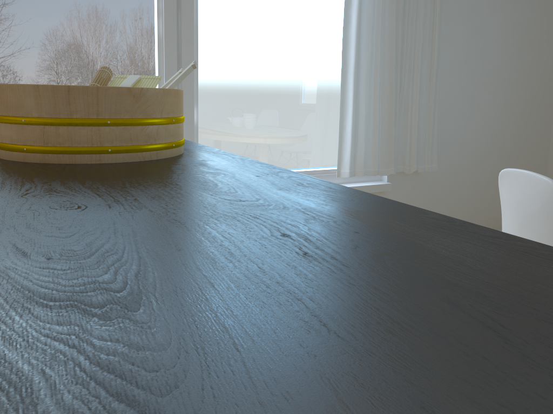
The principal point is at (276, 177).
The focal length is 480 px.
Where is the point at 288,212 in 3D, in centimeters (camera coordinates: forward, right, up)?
(53, 1, -4)

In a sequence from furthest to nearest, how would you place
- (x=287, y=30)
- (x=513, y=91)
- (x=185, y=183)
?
(x=513, y=91), (x=287, y=30), (x=185, y=183)

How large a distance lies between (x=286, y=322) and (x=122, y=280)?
0.41ft

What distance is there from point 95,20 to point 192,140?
0.73 meters

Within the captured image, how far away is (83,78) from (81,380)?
7.43 ft

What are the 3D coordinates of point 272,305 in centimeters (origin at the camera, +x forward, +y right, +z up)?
(29, 0, -8)

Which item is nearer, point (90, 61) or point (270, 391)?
point (270, 391)

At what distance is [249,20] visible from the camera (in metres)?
2.59

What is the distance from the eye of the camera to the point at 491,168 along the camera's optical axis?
3.59 meters

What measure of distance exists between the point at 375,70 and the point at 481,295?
263cm

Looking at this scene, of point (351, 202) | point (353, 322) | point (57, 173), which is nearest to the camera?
point (353, 322)

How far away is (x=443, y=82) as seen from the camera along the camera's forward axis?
3221 millimetres

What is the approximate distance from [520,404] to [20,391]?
0.21 meters

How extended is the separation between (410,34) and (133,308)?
2.96 meters

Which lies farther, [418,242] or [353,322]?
[418,242]

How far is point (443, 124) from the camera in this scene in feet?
10.8

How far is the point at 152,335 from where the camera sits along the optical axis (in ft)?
0.83

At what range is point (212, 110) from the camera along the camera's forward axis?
2573 mm

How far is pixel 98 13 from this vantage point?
2234 mm

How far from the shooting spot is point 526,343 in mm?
254

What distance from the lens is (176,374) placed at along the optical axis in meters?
0.22

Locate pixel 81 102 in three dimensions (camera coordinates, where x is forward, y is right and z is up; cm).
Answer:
(83, -34, 13)

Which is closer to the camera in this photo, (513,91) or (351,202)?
(351,202)
